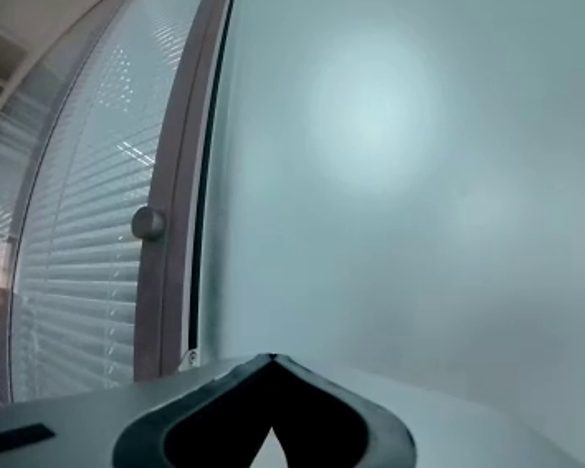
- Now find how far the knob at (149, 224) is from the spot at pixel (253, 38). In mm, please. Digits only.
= 273
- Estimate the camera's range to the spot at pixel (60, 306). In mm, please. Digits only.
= 256
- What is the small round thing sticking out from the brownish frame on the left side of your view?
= It is a round grey knob.
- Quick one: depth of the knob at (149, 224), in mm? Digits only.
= 205
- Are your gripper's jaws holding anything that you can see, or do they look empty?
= They look empty
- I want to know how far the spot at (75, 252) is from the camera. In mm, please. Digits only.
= 267
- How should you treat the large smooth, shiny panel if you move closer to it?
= Gently, without bumping or scratching it
